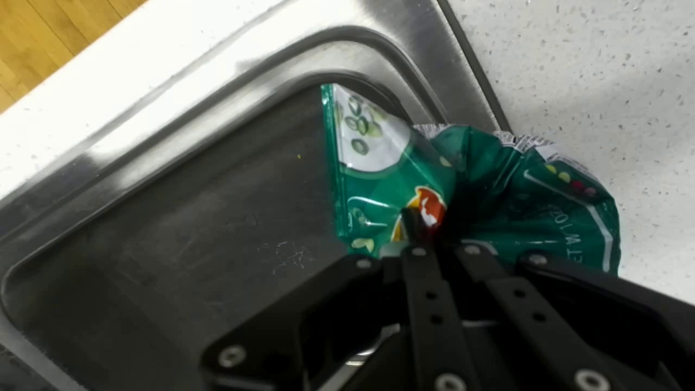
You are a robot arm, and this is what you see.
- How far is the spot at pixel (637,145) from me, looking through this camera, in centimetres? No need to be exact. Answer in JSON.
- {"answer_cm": 25}
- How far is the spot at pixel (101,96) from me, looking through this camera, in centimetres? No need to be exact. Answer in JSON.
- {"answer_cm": 24}
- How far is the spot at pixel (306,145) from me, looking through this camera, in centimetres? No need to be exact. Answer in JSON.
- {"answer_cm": 38}
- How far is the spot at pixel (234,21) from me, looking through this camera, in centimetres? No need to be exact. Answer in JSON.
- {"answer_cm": 22}
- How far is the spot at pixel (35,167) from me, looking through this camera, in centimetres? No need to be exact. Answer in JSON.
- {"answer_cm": 26}
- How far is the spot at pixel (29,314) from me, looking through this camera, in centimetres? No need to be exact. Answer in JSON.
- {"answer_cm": 33}
